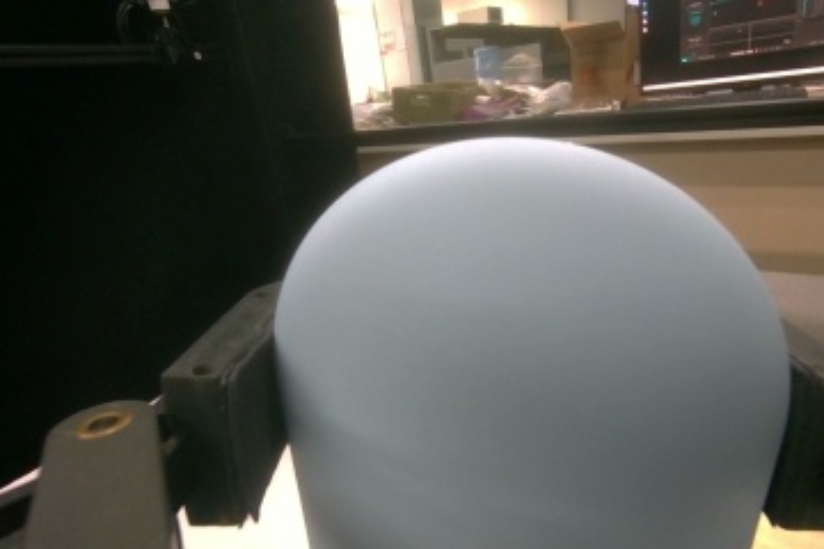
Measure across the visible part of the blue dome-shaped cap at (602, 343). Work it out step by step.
Actual size: about 7.5 cm
Endpoints: (278, 343), (786, 343)
Size in the image = 786 - 278 = 508 px
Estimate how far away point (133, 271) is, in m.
1.206
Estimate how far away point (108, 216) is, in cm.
114.6
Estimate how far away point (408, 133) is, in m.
1.251
